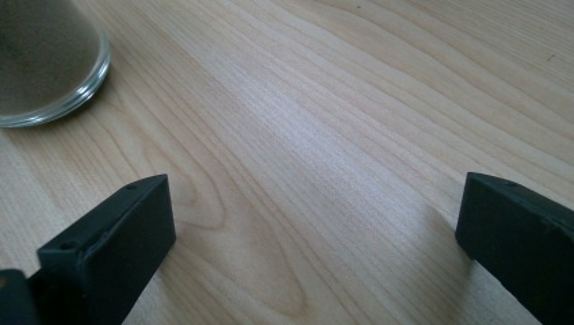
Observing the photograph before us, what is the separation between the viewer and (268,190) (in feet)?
0.344

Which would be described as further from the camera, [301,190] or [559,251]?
[301,190]

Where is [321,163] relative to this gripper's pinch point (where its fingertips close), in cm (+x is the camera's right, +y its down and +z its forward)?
(0.4, -0.6, -0.2)

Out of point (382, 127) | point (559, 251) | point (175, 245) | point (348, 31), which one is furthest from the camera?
point (348, 31)

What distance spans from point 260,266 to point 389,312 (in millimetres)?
41

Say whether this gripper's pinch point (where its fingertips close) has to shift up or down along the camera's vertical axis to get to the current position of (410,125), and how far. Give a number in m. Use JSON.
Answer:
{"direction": "up", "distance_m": 0.021}

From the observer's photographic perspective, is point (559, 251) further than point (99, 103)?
No

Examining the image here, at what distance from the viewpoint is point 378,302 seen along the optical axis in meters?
0.089

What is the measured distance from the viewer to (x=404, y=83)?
128 millimetres

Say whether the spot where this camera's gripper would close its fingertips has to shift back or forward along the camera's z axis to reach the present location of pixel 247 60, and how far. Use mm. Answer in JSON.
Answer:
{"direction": "forward", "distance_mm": 21}

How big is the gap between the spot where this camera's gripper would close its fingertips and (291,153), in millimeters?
12

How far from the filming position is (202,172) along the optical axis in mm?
108

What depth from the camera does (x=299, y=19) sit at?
0.146 m

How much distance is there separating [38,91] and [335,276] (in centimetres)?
12.1

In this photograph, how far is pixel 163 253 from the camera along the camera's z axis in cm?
7.8

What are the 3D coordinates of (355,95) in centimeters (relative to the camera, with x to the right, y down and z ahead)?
(2.9, -2.8, 12.5)

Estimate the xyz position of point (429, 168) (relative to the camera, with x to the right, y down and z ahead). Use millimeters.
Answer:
(53, 2, 109)

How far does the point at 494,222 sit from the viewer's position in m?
0.071

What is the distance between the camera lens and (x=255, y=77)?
0.128 m

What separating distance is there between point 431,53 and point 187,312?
14.5 centimetres

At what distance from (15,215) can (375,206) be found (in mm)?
123

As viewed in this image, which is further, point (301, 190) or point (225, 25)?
point (225, 25)

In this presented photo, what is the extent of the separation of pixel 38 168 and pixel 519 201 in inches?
5.88

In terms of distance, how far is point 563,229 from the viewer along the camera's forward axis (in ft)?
0.181

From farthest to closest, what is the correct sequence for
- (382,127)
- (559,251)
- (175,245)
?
(382,127) > (175,245) > (559,251)

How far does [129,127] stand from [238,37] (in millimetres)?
65

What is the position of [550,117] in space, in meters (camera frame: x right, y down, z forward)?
(0.110, -0.019, 0.121)
